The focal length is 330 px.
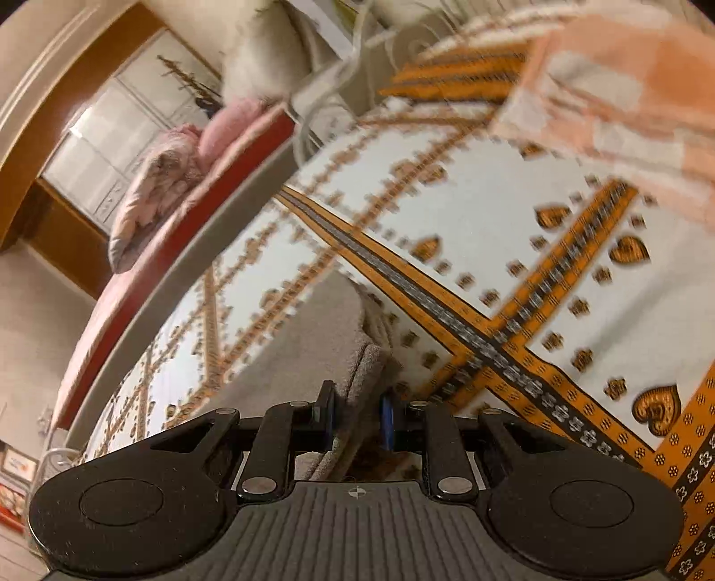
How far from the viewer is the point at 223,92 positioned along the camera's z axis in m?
2.038

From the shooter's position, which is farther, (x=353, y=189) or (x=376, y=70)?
(x=376, y=70)

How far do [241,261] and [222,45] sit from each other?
2622 millimetres

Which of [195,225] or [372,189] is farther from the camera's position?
[195,225]

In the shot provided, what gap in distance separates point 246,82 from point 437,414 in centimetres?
155.3

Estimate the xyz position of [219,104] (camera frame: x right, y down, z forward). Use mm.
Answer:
(-1435, -2114, 2755)

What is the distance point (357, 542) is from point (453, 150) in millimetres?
348

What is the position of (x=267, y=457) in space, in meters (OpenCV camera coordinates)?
(-0.020, 0.033, 0.066)

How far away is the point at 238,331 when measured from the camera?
35.9cm

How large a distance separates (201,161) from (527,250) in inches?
50.89

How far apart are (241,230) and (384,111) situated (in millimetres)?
702

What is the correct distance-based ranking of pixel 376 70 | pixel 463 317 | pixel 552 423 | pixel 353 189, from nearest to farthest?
pixel 552 423 < pixel 463 317 < pixel 353 189 < pixel 376 70

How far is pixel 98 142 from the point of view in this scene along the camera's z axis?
2.478 meters

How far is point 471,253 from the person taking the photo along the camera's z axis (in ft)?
0.726

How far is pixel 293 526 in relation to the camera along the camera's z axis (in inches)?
1.83

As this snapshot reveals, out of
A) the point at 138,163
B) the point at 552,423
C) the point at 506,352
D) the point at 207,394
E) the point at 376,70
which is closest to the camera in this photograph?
the point at 552,423

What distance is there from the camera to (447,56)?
15.04 inches

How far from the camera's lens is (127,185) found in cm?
287.6

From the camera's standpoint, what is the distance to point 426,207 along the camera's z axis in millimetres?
279

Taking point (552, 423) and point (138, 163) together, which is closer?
point (552, 423)

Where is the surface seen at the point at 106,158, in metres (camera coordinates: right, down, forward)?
(-2.777, -1.662, 2.614)

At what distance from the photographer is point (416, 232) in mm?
269
